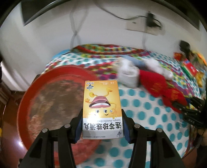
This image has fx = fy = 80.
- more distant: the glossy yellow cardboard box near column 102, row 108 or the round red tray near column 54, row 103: the round red tray
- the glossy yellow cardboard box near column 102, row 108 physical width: 5 cm
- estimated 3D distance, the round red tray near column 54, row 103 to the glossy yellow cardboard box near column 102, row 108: 19 cm
